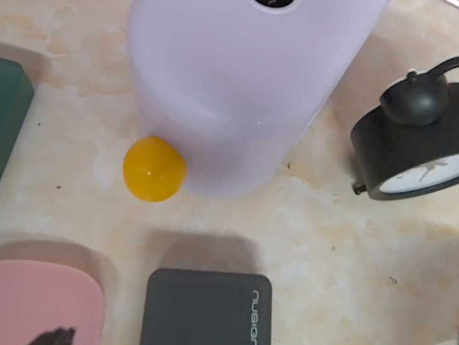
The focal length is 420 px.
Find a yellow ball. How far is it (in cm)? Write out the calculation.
Pixel: (152, 165)
Edge pixels: (130, 148), (175, 192)
Size in pixels = √((175 - 130)² + (192 - 148)²) = 63 px
Real size ≈ 3.0 cm
Distance from the camera = focal length × real size / size in pixels = 420 × 3.0 / 63 = 20.0 cm
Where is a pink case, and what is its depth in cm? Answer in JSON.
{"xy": [12, 300], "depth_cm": 21.3}
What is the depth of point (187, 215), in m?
0.261
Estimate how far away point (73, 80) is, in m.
0.275
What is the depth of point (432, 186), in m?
0.298
